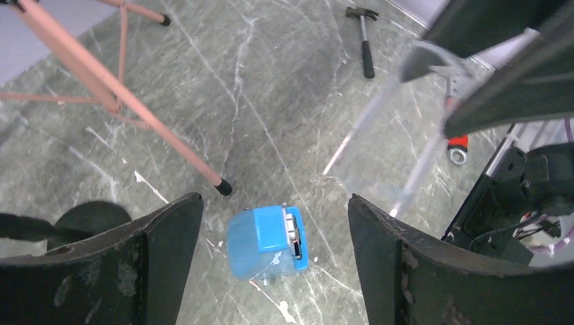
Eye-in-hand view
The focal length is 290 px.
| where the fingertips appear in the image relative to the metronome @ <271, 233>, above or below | above |
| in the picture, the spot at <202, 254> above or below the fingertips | below |
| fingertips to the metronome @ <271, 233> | 0.11 metres |
